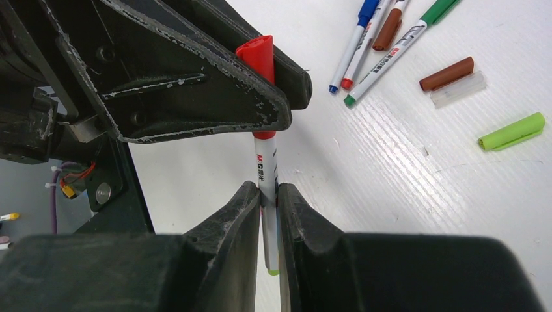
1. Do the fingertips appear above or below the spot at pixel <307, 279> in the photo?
Above
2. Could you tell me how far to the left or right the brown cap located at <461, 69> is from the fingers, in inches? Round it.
Right 6 inches
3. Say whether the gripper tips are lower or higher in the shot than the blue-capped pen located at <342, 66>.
Lower
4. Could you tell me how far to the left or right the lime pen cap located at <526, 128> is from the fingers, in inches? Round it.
Right 7 inches
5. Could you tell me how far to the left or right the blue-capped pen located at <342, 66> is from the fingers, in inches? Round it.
Right 3 inches
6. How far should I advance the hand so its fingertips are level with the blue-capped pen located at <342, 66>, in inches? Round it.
6 inches
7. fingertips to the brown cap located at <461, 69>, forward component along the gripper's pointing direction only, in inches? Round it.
5 inches
